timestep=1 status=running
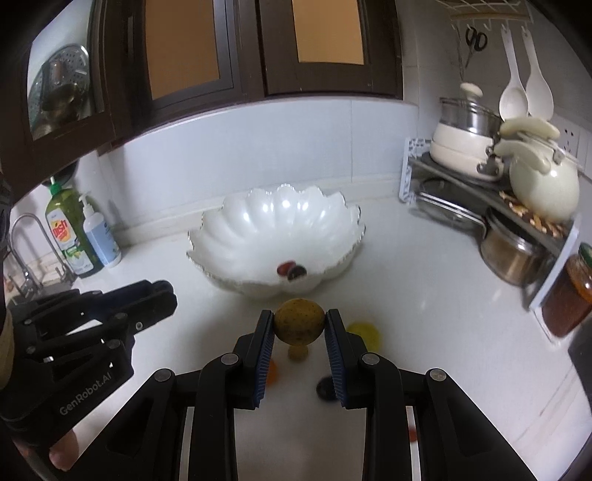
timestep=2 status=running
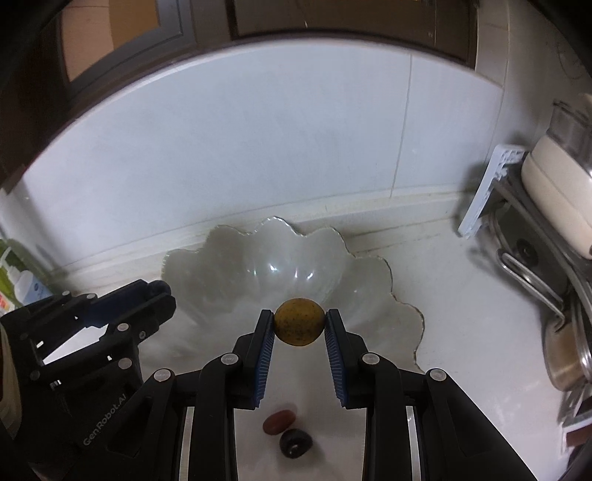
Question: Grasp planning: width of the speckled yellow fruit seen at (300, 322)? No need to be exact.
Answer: 0.03 m.

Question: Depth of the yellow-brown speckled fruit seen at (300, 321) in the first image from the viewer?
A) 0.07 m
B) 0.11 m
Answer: B

